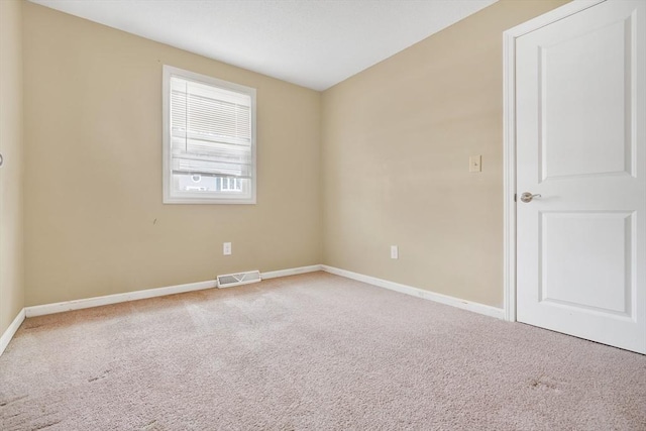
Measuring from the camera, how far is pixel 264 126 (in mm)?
3449

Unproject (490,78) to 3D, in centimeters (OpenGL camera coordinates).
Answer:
(125, 102, -222)

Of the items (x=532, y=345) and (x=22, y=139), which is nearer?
(x=532, y=345)

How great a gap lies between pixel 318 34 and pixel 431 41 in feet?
3.27

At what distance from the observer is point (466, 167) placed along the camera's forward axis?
238 cm

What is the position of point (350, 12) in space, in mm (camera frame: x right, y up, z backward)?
(217, 1586, -2334)

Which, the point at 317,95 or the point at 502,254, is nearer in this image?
the point at 502,254

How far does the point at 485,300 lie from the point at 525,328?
1.07 ft

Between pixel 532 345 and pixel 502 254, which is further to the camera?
pixel 502 254

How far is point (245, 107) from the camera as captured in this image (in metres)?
3.30

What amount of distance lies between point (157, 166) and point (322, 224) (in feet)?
6.58

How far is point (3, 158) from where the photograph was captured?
5.72 ft

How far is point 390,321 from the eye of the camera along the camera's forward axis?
7.00 ft

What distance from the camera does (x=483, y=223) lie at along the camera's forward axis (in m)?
2.28

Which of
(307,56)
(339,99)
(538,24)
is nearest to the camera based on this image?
(538,24)

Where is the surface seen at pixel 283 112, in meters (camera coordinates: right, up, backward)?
(-0.48, 1.24, -3.59)

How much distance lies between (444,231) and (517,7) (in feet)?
5.53

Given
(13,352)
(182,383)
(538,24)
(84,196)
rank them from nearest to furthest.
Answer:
(182,383), (13,352), (538,24), (84,196)

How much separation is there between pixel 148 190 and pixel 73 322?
1166 millimetres

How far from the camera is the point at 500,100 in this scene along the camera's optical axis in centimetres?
216

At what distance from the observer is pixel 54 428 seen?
41.9 inches

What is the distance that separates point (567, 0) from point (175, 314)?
342cm

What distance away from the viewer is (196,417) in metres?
1.12
